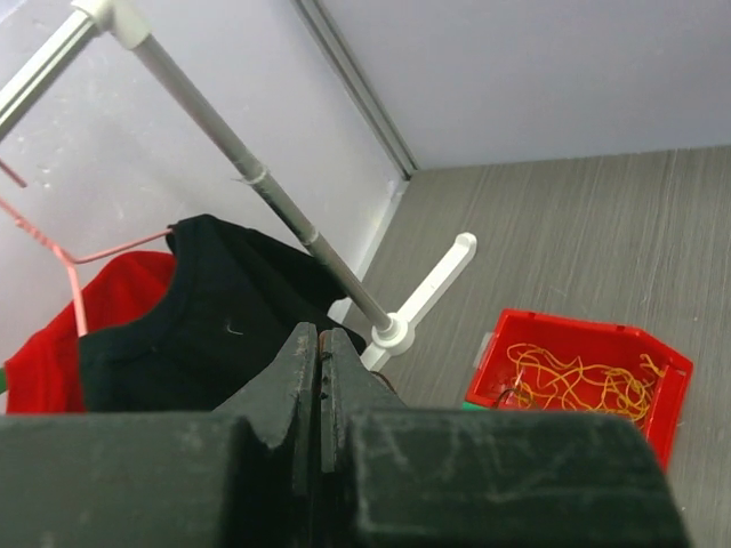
- Could you estimate how far the spot at (422,240) is from the camera?
[1] 824 mm
[2] 1716 mm
[3] 396 mm
- [1] 824 mm
- How far away does the spot at (315,23) sit from the point where this was shot?
[1] 740 mm
[2] 1061 mm
- [1] 740 mm
- How much further from the lens than the spot at (123,298) is the spot at (666,225)?
[1] 106 mm
[2] 48 mm
[3] 231 mm
- [3] 231 mm
- How far away from the viewer does the spot at (492,239) sit?
[1] 1274 mm
[2] 751 mm
- [2] 751 mm
- How far does the spot at (266,140) lie from the point of view of this shot?
[1] 698 mm
[2] 488 mm
- [1] 698 mm
- What is the true 3D distance from the spot at (422,240) to the spot at (315,23)?
[1] 373 mm
[2] 214 mm
- [1] 373 mm
